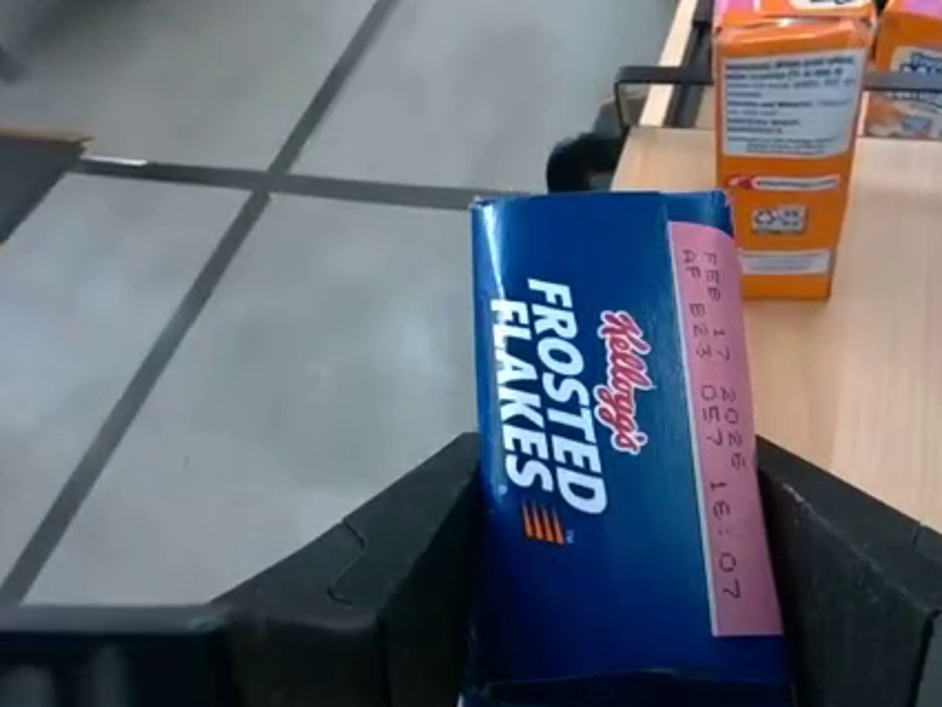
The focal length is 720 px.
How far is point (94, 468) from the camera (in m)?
1.562
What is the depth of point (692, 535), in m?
0.084
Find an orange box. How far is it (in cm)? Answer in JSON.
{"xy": [796, 14], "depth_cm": 18.3}
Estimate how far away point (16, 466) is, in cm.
161.2
